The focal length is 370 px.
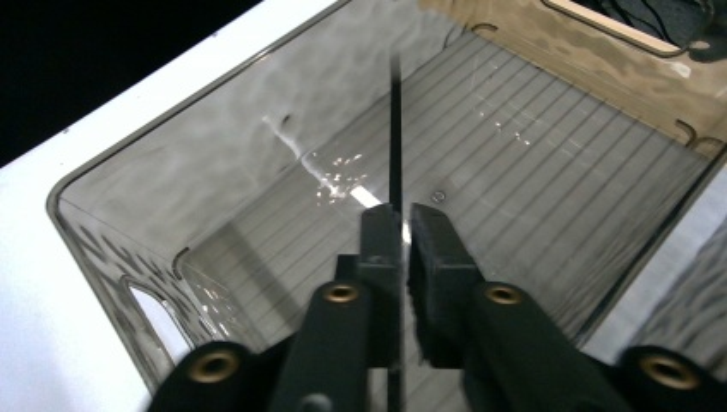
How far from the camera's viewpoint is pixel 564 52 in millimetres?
227

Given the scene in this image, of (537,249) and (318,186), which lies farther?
(318,186)

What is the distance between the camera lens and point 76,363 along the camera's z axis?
182mm

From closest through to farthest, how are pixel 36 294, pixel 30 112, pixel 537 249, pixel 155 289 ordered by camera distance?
1. pixel 155 289
2. pixel 537 249
3. pixel 36 294
4. pixel 30 112

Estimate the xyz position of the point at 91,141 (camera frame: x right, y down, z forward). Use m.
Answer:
(-0.182, -0.043, 0.248)

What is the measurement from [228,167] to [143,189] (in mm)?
40

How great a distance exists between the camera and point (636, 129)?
20.2 centimetres

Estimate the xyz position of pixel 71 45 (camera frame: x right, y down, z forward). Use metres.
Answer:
(-0.257, -0.141, 0.326)

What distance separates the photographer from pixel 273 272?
0.629ft

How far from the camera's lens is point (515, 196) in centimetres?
19.3

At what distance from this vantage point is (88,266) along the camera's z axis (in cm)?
11.9

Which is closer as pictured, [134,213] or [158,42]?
[134,213]

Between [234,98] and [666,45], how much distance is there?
21.4 centimetres

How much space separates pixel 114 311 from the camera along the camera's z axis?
0.374ft

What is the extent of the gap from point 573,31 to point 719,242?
0.442 feet

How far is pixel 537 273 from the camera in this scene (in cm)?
17.3

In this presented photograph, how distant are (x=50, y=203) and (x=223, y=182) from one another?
0.239 feet
